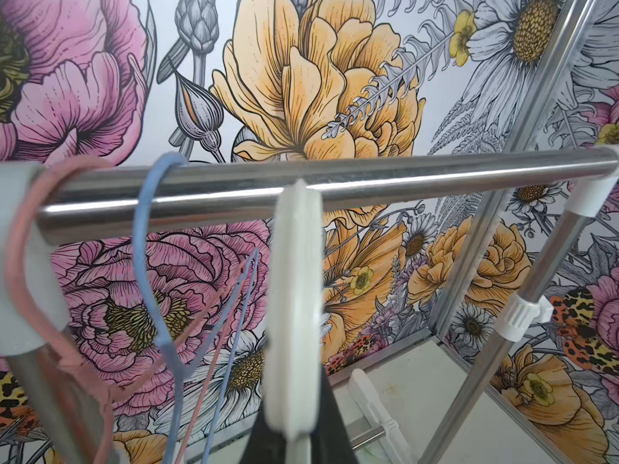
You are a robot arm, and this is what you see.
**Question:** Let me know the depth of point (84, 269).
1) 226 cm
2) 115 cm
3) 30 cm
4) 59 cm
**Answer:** 3)

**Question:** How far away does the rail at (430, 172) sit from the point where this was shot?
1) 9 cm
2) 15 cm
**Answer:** 2)

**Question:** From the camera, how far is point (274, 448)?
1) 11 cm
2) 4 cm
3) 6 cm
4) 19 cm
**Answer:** 3)

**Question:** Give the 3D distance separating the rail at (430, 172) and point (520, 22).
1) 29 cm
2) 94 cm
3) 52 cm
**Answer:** 3)

